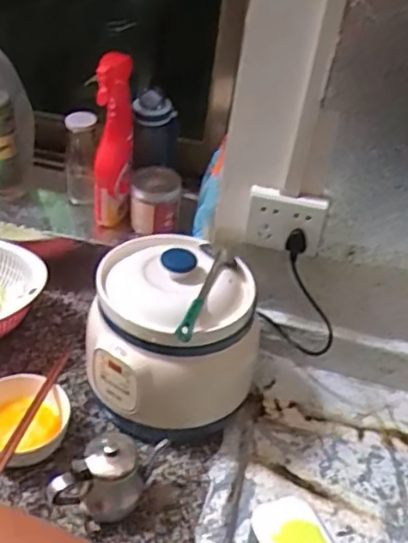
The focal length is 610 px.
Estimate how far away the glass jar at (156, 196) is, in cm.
99.8
